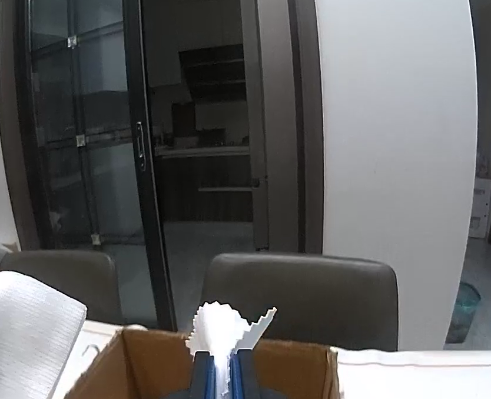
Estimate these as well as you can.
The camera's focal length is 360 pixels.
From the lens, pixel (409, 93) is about 1.2 metres away.
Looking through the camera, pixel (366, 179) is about 1.3 metres away.
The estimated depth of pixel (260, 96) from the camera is 1.5 metres.
